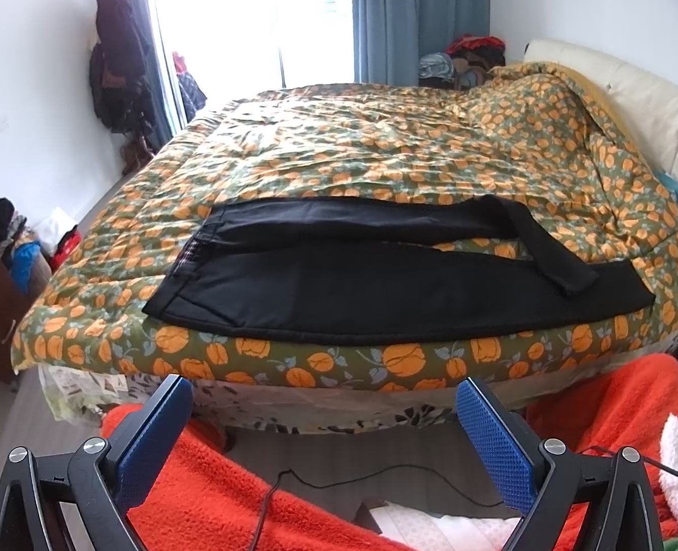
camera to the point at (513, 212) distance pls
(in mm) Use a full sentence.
Looking through the camera, the point at (513, 212) is about 516 mm away.
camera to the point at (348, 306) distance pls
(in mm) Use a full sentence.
Looking through the camera, the point at (348, 306) is about 423 mm away.
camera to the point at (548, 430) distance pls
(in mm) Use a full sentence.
Looking through the camera, the point at (548, 430) is about 492 mm away.
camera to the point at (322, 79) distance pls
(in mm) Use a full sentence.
Looking through the camera, the point at (322, 79) is about 2245 mm away.
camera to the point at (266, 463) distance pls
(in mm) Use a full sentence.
Looking through the camera, the point at (266, 463) is about 669 mm away.
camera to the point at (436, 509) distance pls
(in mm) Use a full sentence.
Looking through the camera, the point at (436, 509) is about 570 mm away.
